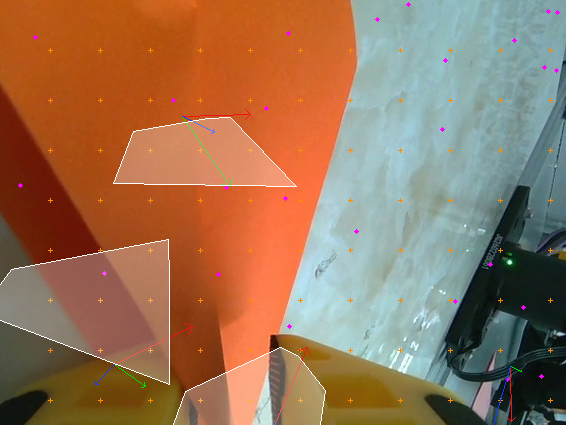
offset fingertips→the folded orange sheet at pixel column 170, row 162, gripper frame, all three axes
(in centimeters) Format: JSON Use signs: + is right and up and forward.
{"right_cm": -1, "up_cm": 4, "forward_cm": 1}
